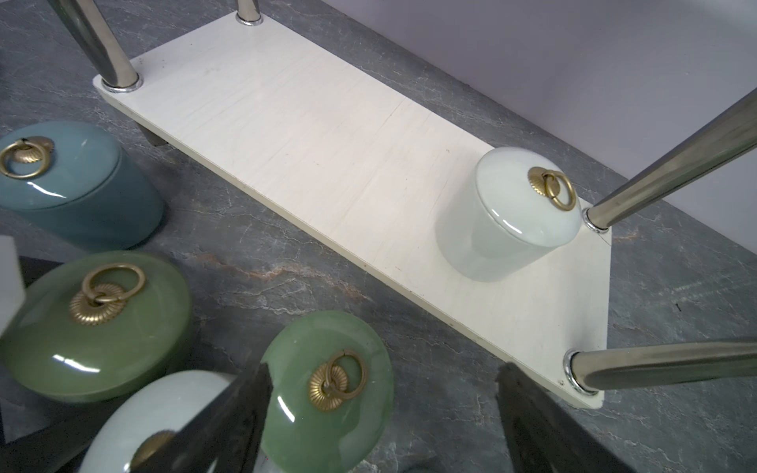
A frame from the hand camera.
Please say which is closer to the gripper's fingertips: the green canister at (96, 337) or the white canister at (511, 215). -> The white canister
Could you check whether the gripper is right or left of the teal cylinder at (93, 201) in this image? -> Right
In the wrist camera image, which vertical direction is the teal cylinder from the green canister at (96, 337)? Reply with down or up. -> Up
